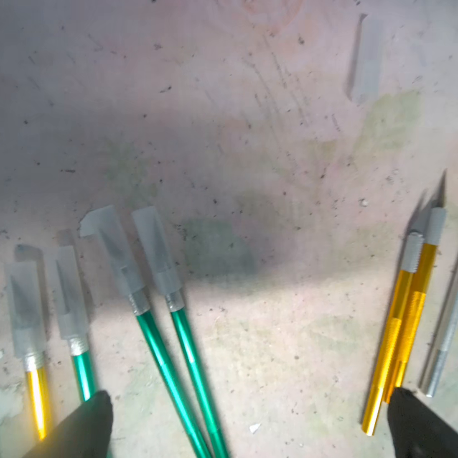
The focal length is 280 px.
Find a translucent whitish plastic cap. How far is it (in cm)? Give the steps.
Position in the image: (25, 309)
Endpoints: (19, 262), (31, 354)
Size in pixels = √((31 − 19)² + (354 − 262)²) = 93 px
Real size ≈ 4.0 cm
Depth = focal length × real size / size in pixels = 280 × 4.0 / 93 = 12.0 cm
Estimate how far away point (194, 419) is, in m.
0.150
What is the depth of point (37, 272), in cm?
13.1
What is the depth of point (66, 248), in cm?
13.2
